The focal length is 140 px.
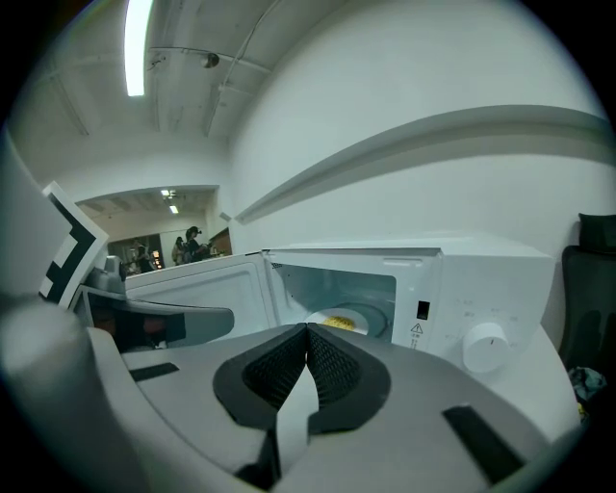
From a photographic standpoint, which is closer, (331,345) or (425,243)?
(331,345)

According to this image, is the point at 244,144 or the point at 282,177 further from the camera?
the point at 244,144

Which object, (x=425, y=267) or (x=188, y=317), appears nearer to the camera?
(x=188, y=317)

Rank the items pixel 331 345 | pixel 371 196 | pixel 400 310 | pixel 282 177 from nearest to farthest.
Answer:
pixel 331 345
pixel 400 310
pixel 371 196
pixel 282 177

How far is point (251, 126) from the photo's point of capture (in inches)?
58.15

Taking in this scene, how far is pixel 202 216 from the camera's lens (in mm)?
4058

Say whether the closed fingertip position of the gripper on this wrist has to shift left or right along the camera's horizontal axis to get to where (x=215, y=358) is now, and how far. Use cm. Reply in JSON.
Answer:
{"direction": "left", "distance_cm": 3.8}

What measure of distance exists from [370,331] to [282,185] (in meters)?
1.262

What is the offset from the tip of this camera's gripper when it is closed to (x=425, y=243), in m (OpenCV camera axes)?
(0.122, -0.059, 0.014)

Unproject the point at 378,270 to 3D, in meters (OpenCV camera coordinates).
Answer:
(0.082, 0.024, 0.159)

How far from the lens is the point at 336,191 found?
3.285ft

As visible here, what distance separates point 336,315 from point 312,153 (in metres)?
0.989

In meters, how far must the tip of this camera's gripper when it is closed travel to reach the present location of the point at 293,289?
0.327

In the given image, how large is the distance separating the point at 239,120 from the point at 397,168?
2.522 metres

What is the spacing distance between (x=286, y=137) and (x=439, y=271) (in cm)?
139.0

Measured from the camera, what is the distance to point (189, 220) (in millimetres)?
3786

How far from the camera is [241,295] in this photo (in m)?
0.316

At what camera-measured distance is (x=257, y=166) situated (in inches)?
58.03

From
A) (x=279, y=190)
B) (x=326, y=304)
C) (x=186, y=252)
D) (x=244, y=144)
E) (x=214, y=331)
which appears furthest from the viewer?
(x=186, y=252)

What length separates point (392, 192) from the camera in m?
0.731

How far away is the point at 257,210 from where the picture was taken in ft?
6.360

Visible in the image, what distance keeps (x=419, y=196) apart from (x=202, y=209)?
5.365 metres

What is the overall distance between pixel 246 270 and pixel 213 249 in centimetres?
408.9

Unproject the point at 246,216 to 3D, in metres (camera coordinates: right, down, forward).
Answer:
(-0.999, -0.541, 2.232)

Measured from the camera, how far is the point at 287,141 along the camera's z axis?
1051mm

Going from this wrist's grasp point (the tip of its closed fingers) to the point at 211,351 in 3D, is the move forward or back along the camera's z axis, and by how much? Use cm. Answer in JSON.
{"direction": "back", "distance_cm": 4.9}

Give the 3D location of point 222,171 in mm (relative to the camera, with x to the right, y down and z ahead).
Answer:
(-1569, -1425, 2263)
